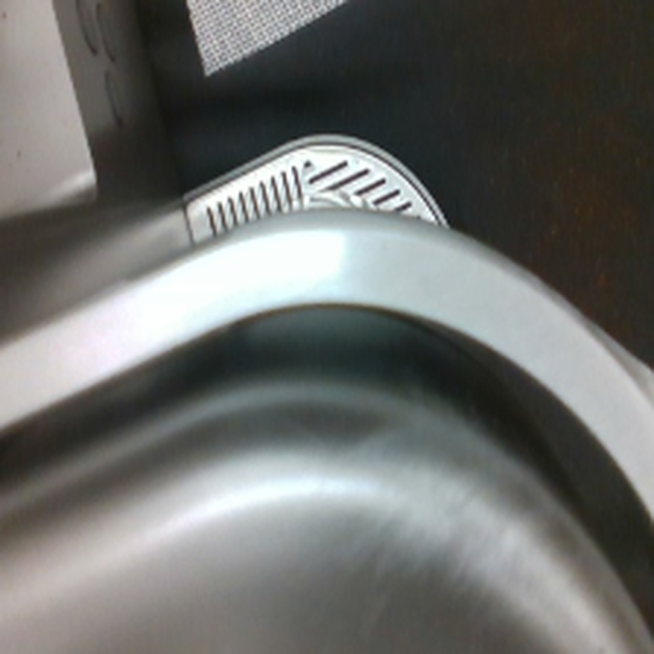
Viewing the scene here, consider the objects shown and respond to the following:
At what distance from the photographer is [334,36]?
37.3 cm

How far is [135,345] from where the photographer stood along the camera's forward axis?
9.4 cm

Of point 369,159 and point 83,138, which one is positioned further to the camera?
point 369,159

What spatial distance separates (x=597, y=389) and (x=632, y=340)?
321 millimetres

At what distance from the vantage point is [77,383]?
0.096 m

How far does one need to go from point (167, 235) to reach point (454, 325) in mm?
257

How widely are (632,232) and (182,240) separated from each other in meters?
0.233

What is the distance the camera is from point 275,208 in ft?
1.182

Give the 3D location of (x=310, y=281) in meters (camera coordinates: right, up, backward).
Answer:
(-0.003, 0.004, -0.092)

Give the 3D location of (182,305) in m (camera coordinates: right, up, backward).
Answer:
(-0.020, 0.002, -0.093)

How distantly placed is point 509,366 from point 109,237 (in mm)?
196

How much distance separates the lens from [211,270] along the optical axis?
92 millimetres

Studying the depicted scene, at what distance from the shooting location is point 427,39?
1.224 ft

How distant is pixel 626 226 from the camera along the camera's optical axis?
38.2 cm

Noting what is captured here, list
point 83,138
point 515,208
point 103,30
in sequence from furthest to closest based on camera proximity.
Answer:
point 515,208, point 103,30, point 83,138

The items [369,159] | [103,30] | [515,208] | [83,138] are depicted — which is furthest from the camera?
[515,208]

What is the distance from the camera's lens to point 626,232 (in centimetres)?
38.2

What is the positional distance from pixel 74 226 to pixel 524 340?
0.184 metres

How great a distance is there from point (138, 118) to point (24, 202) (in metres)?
0.083

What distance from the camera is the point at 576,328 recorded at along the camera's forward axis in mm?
91

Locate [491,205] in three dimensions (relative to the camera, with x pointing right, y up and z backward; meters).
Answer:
(0.082, 0.043, -0.382)
